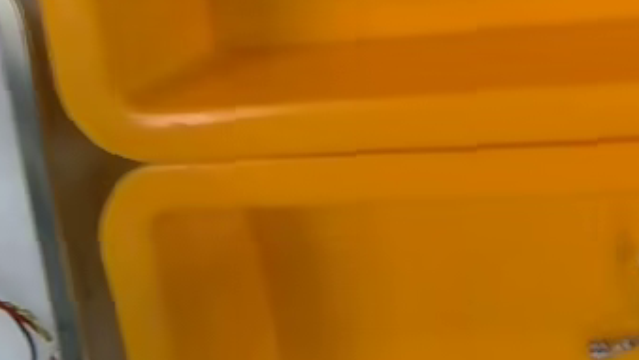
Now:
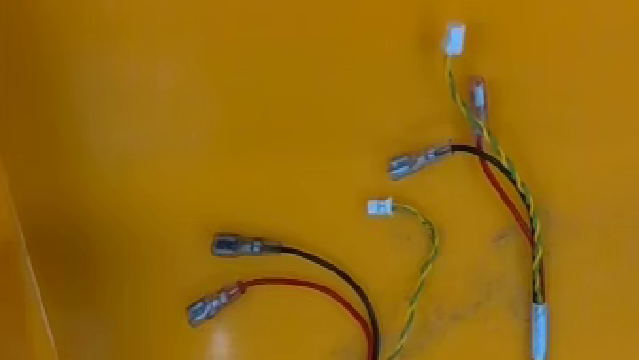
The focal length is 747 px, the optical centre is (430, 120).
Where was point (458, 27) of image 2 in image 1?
out of view
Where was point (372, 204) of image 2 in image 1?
out of view
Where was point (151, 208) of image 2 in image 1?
out of view
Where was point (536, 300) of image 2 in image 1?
out of view
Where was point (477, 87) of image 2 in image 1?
out of view
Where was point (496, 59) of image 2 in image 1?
out of view
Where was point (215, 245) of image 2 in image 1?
out of view
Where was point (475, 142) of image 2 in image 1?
out of view
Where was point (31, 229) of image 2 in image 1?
out of view
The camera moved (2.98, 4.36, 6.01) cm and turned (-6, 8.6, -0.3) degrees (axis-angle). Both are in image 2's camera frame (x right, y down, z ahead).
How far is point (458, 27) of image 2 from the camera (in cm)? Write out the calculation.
In image 1: out of view, so can't triangulate
Depth by eye ≈ 21.5 cm
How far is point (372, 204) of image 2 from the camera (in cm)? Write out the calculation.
In image 1: out of view, so can't triangulate
Depth by eye ≈ 24.0 cm
